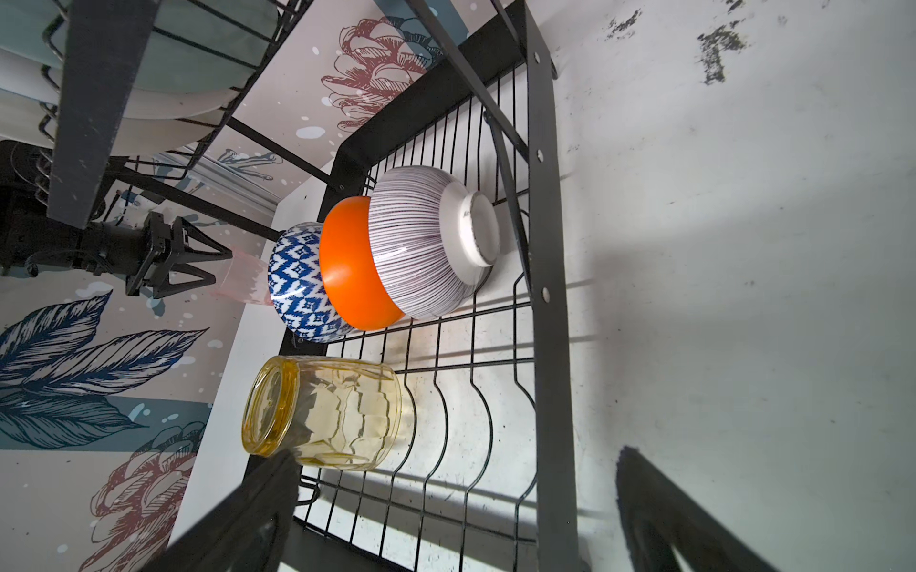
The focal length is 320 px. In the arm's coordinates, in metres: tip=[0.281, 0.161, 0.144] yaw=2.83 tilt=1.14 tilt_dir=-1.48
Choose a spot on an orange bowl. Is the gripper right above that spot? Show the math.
Orange bowl: at (360, 301)
Going straight down, the gripper lands at: (552, 467)
Gap right in the image ≈ -0.130 m
Gap up in the image ≈ 0.109 m
Image right, in the arm's axes = (cos(yaw), sin(yaw)) = (cos(2.83), sin(2.83)) = (-0.952, 0.307)
Image up, in the arm's axes = (-sin(yaw), cos(yaw)) = (-0.307, -0.952)
Move = gap right · image right + gap up · image up = -0.130 · (-0.952, 0.307) + 0.109 · (-0.307, -0.952) = (0.090, -0.144) m
Target = tip + move = (0.281, 0.161) + (0.090, -0.144) = (0.371, 0.017) m
Distance to move = √(0.090² + (-0.144)²) = 0.170 m
Lined up (within 0.02 m)? 0.170 ≥ 0.02, so no
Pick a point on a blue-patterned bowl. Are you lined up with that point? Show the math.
Blue-patterned bowl: at (303, 306)
Going straight down, the gripper lands at: (552, 467)
Gap right in the image ≈ -0.198 m
Gap up in the image ≈ 0.121 m
Image right, in the arm's axes = (cos(yaw), sin(yaw)) = (cos(2.83), sin(2.83)) = (-0.952, 0.307)
Image up, in the arm's axes = (-sin(yaw), cos(yaw)) = (-0.307, -0.952)
Move = gap right · image right + gap up · image up = -0.198 · (-0.952, 0.307) + 0.121 · (-0.307, -0.952) = (0.151, -0.176) m
Target = tip + move = (0.281, 0.161) + (0.151, -0.176) = (0.432, -0.015) m
Distance to move = √(0.151² + (-0.176)²) = 0.232 m
Lined up (within 0.02 m)? 0.232 ≥ 0.02, so no
